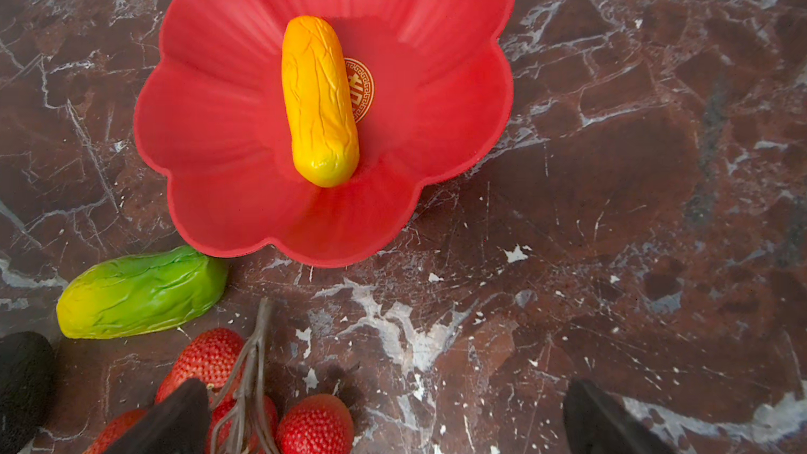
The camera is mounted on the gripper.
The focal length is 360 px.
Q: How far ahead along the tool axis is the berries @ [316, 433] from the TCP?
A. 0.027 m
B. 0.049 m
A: B.
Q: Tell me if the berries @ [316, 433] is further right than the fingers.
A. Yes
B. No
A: B.
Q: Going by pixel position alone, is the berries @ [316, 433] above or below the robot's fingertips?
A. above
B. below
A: B.
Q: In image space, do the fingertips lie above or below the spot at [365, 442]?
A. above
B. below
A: A.
